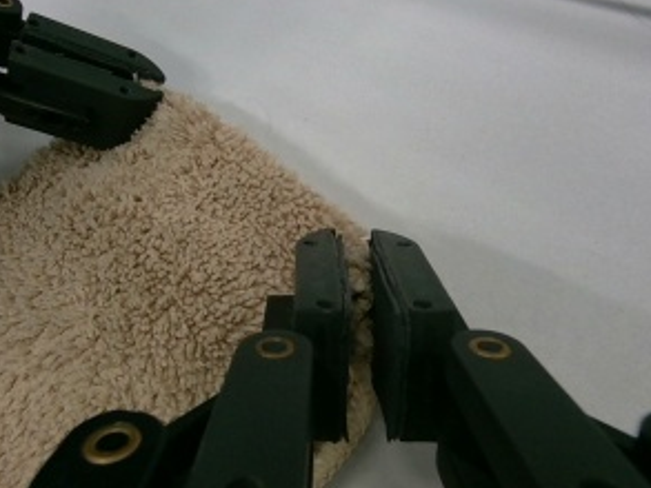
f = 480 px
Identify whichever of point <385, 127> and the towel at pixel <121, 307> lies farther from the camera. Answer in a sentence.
Given point <385, 127> and the towel at pixel <121, 307>, the farther one from the lens is point <385, 127>.
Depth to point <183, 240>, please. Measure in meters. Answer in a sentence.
From where the picture was taken, point <183, 240> is about 0.110 meters away.
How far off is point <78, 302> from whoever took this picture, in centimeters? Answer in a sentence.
Looking through the camera, point <78, 302> is about 10.8 centimeters away.
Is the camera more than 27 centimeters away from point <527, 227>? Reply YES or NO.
NO.
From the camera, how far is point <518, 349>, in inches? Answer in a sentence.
Seen from the camera, point <518, 349> lies at a depth of 2.7 inches.
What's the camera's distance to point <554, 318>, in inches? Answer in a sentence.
The depth of point <554, 318> is 4.1 inches.
